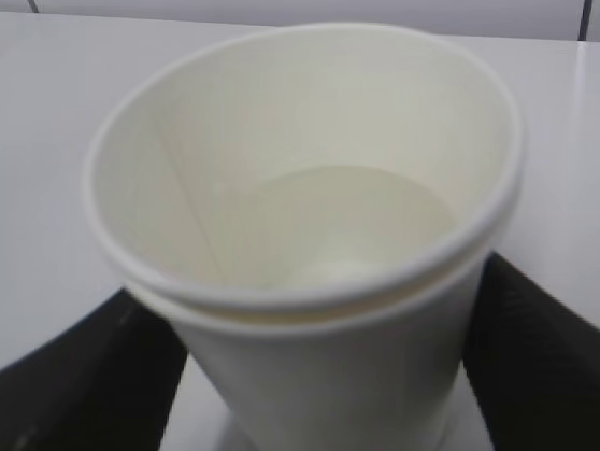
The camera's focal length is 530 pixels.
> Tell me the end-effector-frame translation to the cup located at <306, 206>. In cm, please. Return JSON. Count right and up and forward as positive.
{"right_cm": -0.4, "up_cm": 1.0, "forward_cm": 2.0}
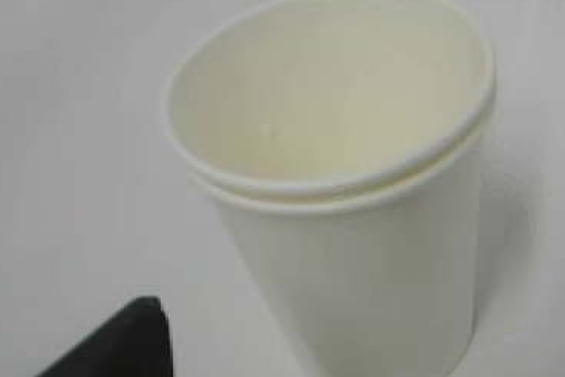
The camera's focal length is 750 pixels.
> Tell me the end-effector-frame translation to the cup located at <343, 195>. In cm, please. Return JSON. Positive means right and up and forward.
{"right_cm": -0.6, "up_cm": 1.1, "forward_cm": 3.1}
